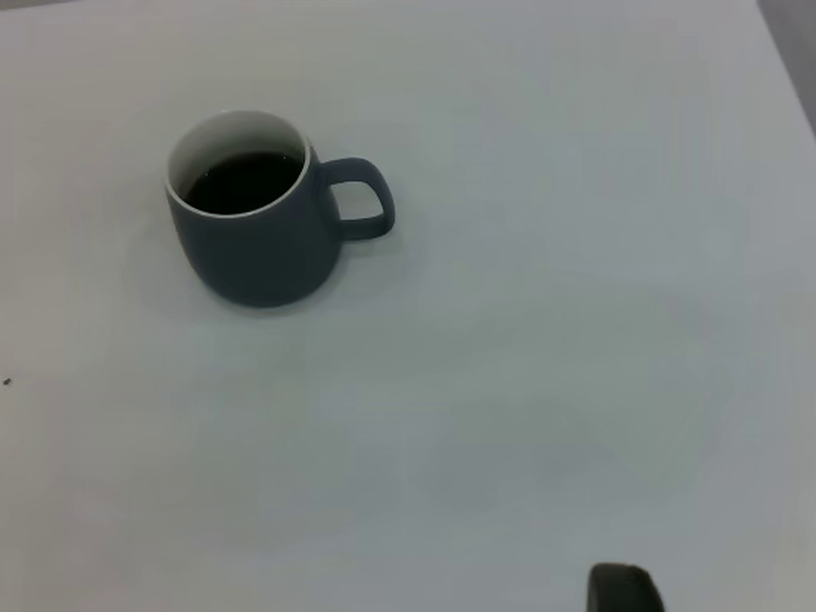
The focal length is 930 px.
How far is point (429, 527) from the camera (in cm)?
48.9
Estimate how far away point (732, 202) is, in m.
0.594
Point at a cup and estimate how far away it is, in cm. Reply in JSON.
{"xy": [263, 231], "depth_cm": 51.1}
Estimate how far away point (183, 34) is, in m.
0.684
